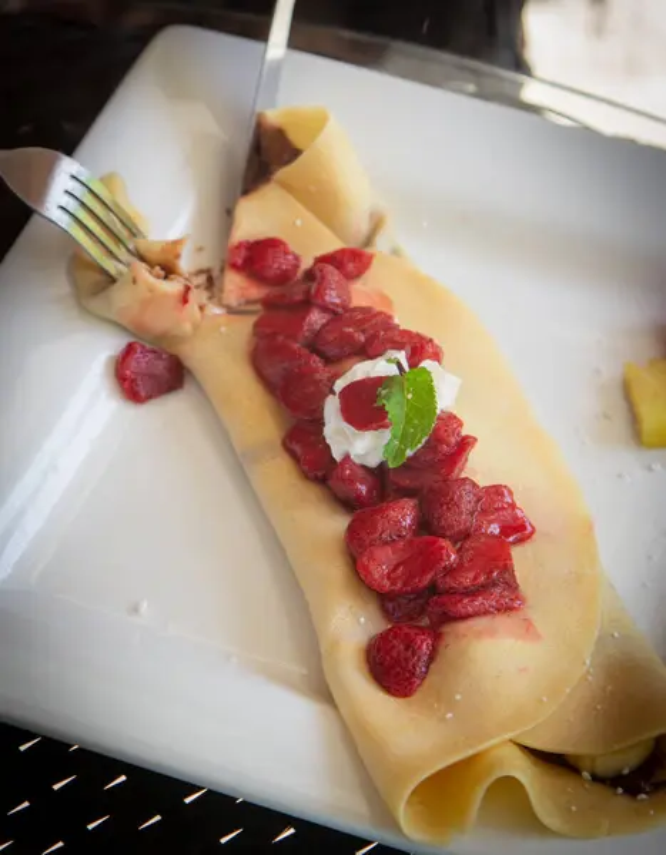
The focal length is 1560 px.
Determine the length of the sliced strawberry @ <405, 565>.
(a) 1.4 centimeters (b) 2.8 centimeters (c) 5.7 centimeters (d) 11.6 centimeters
b
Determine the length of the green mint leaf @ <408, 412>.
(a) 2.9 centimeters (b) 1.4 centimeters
a
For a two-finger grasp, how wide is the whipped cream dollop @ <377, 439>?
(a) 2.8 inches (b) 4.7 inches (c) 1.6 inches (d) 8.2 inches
c
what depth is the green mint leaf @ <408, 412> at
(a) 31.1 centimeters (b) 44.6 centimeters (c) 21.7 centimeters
b
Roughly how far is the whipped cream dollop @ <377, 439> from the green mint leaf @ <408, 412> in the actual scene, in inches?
0.5 inches.
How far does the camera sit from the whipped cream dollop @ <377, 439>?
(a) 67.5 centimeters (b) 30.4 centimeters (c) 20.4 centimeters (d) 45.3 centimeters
d
